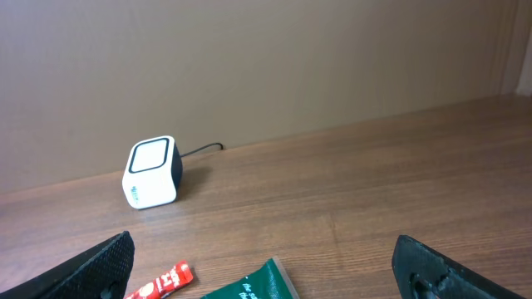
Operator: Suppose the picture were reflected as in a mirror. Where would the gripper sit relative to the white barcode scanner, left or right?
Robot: Left
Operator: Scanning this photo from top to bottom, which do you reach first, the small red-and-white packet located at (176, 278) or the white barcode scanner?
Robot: The white barcode scanner
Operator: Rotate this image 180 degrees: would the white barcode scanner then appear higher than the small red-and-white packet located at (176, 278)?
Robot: No
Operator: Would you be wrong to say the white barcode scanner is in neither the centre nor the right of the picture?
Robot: No
